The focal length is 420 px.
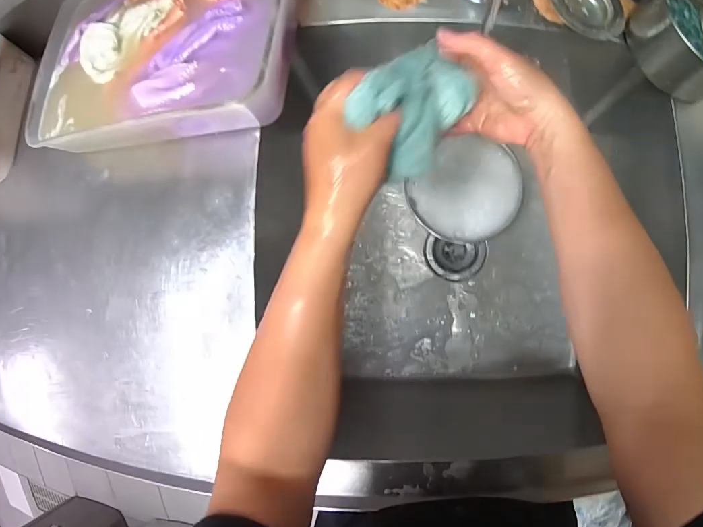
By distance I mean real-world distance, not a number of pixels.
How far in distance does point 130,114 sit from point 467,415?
69.4 cm

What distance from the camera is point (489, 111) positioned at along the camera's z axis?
342 millimetres

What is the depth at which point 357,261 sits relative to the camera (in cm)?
77.7

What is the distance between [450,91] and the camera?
0.315 m

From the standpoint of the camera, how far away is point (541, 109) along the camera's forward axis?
0.938ft

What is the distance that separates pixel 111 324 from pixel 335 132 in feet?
1.313

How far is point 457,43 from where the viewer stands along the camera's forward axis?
0.294 meters

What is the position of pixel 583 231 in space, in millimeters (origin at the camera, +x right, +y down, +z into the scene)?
(169, -25, 271)

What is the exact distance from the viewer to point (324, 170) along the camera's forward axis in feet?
1.009

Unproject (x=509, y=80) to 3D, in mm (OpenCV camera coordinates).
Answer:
(118, -147, 287)

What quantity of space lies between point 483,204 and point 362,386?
399mm

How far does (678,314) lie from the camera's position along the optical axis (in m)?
0.214

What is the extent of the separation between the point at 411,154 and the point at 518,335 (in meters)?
0.532

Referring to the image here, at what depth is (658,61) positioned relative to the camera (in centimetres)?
35.7

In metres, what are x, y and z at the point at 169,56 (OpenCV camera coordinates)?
(-0.212, -0.225, 0.387)

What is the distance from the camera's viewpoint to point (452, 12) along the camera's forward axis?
1.441ft

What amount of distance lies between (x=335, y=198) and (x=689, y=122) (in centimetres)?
45.8

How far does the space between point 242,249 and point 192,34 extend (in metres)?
0.249
